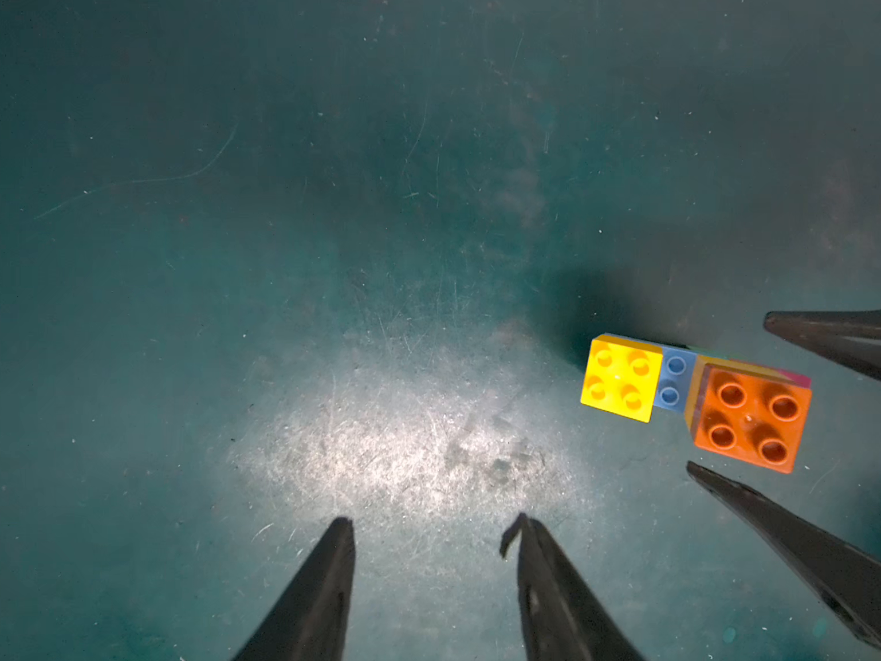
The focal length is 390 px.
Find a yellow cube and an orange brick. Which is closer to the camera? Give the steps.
Yellow cube: at (626, 363), depth ≈ 18.5 cm
Orange brick: at (752, 409), depth ≈ 15.2 cm
Depths: 15.2 < 18.5
Closer: orange brick
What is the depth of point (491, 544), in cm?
24.8
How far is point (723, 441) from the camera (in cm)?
15.8
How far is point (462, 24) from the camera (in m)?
0.206
